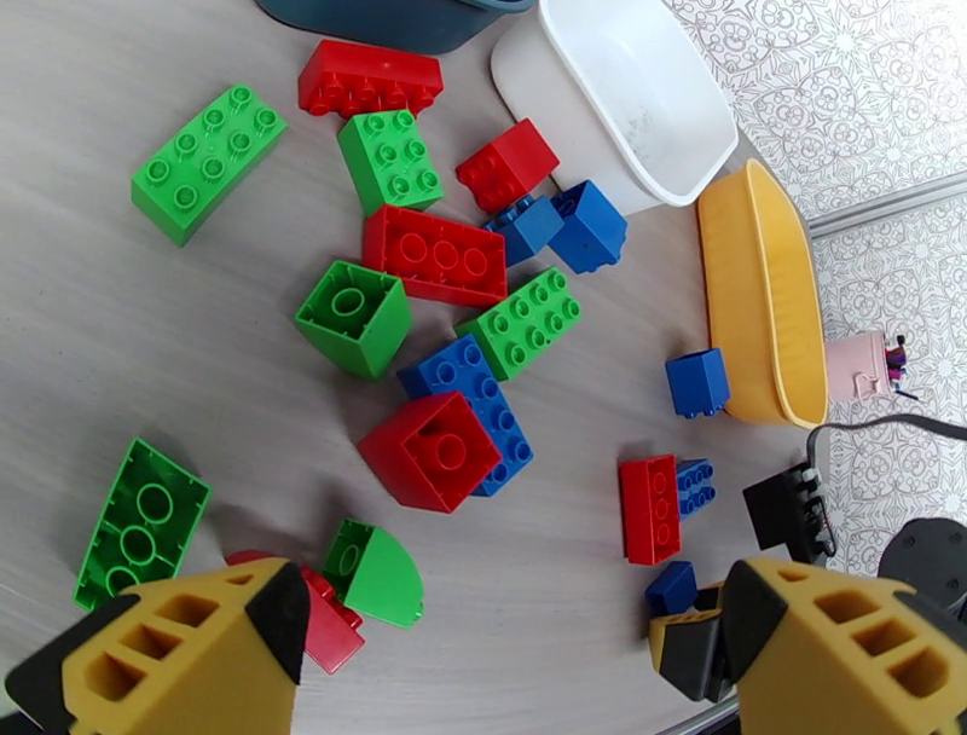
<question>Packing a shelf left to right in the order shown in the photo, does the blue lego @ (696, 376) go in after or before the red lego @ (447, 261)?</question>
<answer>after</answer>
<question>If the blue lego @ (696, 376) slid into the red lego @ (447, 261), which way would the red lego @ (447, 261) get knocked from the camera's view, left or right?</question>
<answer>left</answer>
<question>In a left-right flipped copy of this image, is the blue brick @ (589, 241) to the left or right of the gripper?</question>
<answer>left</answer>
<question>If depth keying removed only the more distant of the red lego @ (447, 261) and the blue lego @ (696, 376), would the blue lego @ (696, 376) disappear from the picture?</question>
<answer>yes</answer>
